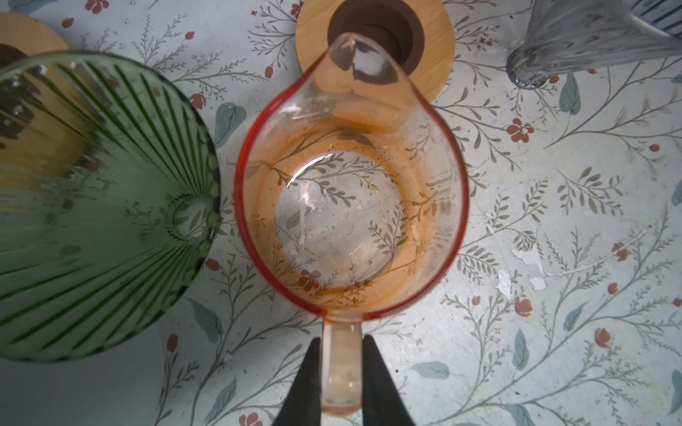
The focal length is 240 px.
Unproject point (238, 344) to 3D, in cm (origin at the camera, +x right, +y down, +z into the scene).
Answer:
(-6.4, 7.7, 14.9)

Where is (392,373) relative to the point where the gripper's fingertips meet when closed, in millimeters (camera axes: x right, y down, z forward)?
(33, 44, 57)

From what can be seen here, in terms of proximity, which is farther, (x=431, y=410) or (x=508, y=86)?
(x=508, y=86)

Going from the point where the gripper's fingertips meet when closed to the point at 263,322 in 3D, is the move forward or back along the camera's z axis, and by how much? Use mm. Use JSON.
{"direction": "forward", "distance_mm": 57}

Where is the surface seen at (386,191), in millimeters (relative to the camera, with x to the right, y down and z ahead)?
(31, -14, 165)

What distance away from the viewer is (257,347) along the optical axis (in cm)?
15.0

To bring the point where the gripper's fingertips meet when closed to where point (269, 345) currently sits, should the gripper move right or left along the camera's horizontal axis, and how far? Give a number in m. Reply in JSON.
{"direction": "left", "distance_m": 0.044}

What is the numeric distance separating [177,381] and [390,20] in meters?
0.255

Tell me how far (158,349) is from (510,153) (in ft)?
0.866

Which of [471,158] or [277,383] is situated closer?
[277,383]

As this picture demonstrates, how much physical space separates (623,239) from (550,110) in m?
0.100

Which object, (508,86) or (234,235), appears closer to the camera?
(234,235)

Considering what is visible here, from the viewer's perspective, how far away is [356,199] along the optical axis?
163 millimetres

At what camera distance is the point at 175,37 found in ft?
0.557

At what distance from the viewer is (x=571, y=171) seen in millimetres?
173

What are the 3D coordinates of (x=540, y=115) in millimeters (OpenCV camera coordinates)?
(148, -68, 177)

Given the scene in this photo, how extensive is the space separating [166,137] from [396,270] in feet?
0.471

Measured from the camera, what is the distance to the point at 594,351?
0.159 m

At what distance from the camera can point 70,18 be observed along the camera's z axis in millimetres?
167

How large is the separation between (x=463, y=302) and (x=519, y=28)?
0.653 feet

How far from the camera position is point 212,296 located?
15.2cm

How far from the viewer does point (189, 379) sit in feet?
0.477

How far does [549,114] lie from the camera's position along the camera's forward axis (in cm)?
17.7

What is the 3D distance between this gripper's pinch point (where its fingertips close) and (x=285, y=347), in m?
0.072

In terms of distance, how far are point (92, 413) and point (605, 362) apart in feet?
1.062
